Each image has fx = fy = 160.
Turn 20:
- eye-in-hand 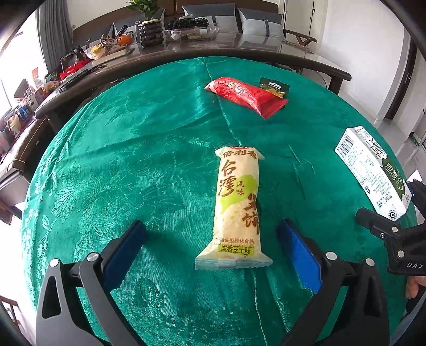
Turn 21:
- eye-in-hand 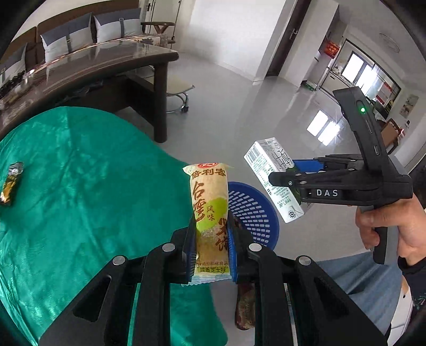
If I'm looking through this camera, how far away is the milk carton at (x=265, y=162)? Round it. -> 0.22m.
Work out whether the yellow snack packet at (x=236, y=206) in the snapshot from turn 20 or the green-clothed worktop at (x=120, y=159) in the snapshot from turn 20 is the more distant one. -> The green-clothed worktop.
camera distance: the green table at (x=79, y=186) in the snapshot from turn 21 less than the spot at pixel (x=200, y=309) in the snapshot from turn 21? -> No.
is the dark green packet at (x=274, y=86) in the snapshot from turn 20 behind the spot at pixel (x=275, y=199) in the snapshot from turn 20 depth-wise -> Yes.
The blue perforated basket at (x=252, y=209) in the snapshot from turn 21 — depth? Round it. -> 0.54m.
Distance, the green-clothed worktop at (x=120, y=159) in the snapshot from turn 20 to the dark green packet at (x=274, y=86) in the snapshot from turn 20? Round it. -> 0.25m.
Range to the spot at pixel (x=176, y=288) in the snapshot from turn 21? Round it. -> 0.13m.
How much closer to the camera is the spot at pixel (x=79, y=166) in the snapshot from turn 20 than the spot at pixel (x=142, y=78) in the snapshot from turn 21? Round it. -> 0.56m.
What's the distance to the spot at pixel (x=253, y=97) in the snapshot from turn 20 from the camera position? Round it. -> 0.16m.
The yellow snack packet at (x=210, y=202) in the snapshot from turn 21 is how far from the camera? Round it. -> 0.11m.
